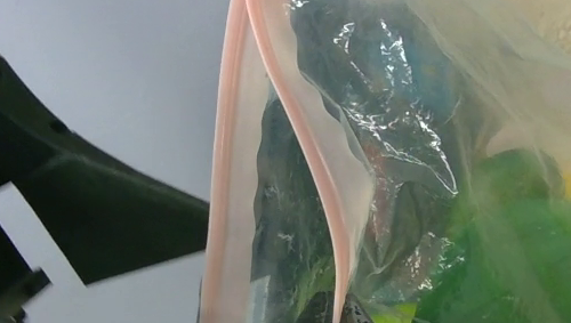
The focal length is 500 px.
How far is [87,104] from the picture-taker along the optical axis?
0.604 m

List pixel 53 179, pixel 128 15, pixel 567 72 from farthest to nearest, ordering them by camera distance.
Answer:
pixel 128 15
pixel 567 72
pixel 53 179

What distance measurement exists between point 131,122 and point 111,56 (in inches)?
3.14

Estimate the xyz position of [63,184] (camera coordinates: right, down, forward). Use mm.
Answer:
(-83, 9, 198)

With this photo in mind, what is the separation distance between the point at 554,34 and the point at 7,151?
0.427 meters

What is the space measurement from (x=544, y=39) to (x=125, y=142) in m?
0.479

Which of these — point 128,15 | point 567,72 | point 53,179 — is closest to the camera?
point 53,179

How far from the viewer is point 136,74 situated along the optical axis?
0.609 meters

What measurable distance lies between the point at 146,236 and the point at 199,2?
18.23 inches

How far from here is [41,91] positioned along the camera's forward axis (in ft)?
1.923

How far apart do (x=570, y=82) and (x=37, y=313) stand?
2.181ft

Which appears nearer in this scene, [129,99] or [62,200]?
[62,200]

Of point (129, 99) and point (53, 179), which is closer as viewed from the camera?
point (53, 179)

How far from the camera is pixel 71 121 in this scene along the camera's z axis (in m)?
0.604

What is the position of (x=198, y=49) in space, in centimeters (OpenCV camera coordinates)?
(-10.4, -13.5, 62.1)

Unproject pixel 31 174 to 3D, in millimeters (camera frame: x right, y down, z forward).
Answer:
(-97, 5, 201)

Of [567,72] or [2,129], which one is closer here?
[2,129]

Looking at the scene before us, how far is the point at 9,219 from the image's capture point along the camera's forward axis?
0.608 meters

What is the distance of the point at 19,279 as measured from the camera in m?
0.210

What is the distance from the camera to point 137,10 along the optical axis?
589mm

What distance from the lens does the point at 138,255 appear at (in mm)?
204

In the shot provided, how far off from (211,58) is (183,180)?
16.1 cm

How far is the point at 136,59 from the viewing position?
605 millimetres
